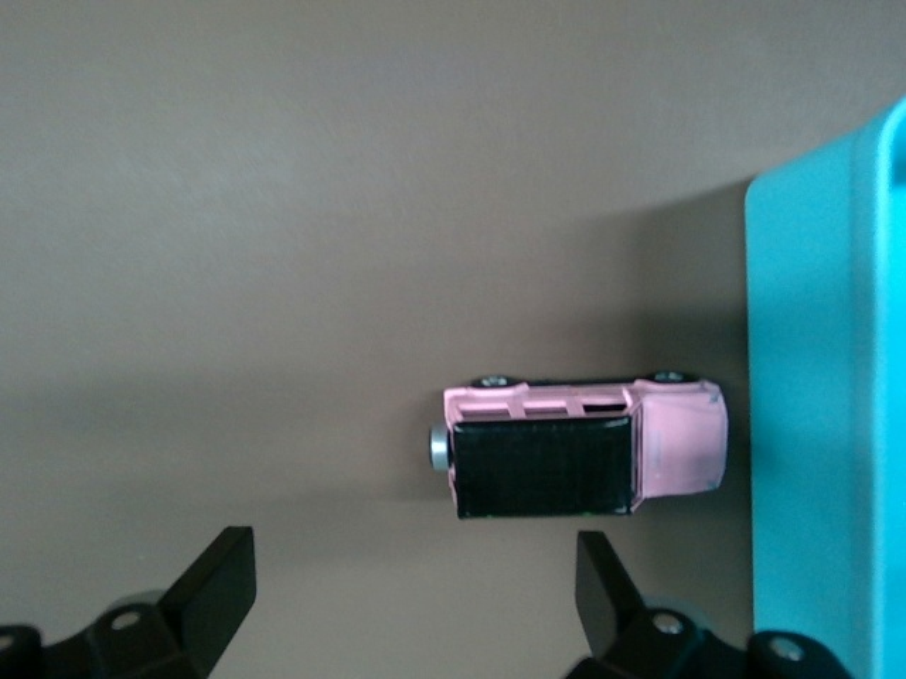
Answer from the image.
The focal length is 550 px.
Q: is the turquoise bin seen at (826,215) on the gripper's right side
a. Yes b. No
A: a
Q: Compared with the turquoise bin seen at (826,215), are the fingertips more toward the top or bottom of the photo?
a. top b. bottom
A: b
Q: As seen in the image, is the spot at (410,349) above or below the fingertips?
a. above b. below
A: a
